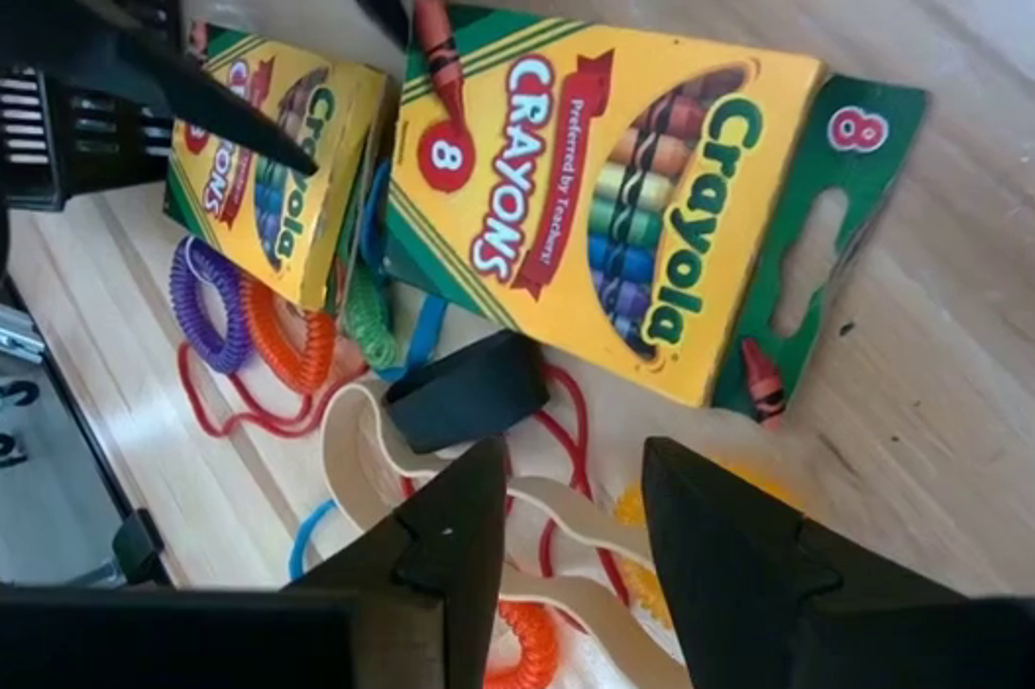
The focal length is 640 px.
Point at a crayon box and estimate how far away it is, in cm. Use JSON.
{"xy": [617, 154], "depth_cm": 13.4}
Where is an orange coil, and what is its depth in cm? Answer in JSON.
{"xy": [303, 368], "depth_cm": 22.1}
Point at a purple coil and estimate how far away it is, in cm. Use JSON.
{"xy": [224, 352], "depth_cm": 25.5}
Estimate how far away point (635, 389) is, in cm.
15.7
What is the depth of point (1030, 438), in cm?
11.2
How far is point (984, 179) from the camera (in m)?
0.109
